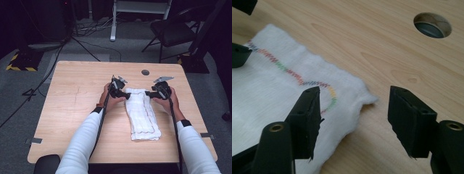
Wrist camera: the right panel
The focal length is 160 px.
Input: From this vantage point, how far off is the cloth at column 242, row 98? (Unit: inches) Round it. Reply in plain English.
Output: About 5 inches.
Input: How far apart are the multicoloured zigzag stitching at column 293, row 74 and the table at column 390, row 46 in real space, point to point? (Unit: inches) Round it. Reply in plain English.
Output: About 5 inches.
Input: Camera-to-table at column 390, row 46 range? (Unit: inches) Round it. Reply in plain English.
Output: 7 inches from the camera.
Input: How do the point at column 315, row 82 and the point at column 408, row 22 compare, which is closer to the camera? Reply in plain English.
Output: The point at column 315, row 82 is closer.
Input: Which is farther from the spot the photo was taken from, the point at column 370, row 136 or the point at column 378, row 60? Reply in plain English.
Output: It would be the point at column 378, row 60.
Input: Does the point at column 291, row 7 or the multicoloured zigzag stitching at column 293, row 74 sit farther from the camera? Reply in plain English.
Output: That's the point at column 291, row 7.
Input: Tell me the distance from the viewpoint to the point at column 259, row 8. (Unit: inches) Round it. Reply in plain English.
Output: The point at column 259, row 8 sits about 8 inches away.
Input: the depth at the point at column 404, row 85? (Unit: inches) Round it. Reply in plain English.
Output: I'd estimate 6 inches.
